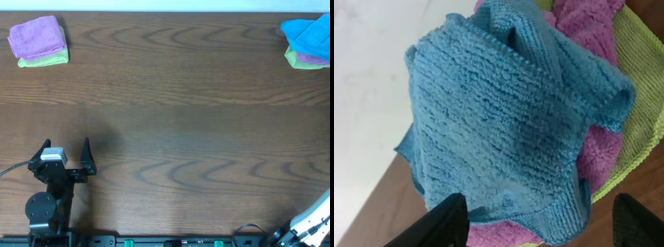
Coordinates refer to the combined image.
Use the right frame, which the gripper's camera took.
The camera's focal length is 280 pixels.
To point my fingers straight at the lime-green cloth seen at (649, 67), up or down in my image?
Up.
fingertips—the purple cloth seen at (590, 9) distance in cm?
Approximately 12.1cm.
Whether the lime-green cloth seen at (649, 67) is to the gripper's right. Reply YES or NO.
YES.
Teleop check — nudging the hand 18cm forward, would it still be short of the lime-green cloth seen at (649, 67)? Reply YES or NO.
NO.
